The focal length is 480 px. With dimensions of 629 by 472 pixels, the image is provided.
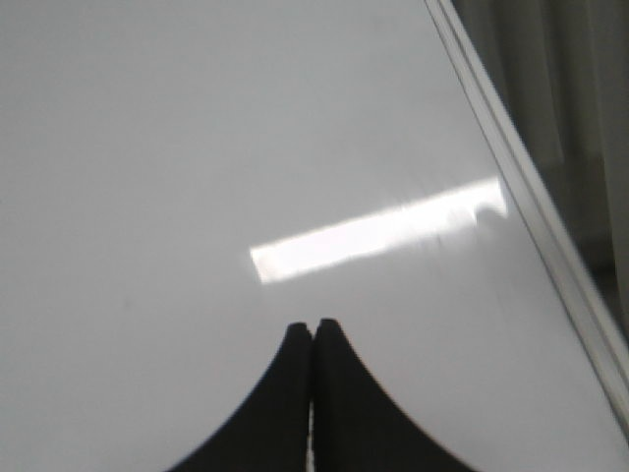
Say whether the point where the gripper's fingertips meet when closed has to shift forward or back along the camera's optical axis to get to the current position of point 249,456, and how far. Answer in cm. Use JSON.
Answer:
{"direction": "back", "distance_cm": 5.3}

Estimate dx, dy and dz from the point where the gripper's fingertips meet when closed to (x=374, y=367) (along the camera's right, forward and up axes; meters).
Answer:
(0.029, 0.136, -0.042)

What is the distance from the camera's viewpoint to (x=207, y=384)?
0.26 meters

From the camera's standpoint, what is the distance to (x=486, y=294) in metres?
0.26

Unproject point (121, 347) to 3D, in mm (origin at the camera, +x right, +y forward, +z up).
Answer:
(-115, 283, -71)

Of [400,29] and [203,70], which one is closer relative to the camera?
[400,29]

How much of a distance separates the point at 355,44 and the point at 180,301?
22.8 centimetres

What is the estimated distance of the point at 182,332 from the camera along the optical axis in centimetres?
28.0

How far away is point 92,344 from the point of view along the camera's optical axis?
28.9 centimetres

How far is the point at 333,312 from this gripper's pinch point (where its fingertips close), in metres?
0.15

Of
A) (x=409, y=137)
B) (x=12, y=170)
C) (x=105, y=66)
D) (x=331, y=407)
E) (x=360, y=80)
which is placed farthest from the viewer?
(x=105, y=66)

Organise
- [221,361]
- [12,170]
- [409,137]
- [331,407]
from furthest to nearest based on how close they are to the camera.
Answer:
[12,170] > [409,137] > [221,361] > [331,407]

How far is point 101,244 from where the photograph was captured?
1.067 feet

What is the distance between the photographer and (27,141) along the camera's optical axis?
39.6 centimetres

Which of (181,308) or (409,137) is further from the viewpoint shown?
(409,137)

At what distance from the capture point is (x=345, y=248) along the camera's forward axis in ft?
0.94

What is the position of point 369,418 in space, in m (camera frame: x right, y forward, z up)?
(0.008, 0.074, -0.029)

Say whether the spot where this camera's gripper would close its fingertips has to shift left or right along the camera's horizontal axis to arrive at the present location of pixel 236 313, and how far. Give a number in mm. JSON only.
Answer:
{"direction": "left", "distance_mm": 48}

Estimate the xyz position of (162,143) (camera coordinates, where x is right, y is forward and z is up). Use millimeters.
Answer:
(-116, 360, 62)

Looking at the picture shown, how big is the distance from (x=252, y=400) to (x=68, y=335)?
0.26m

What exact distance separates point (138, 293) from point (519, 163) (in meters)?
0.25

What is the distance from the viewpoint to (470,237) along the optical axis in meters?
0.28

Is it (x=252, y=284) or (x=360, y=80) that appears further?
(x=360, y=80)

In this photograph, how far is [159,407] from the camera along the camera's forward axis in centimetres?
26.2

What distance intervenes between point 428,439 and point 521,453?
18.6cm

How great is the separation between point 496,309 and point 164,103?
0.28 m

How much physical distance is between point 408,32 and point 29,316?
1.060ft
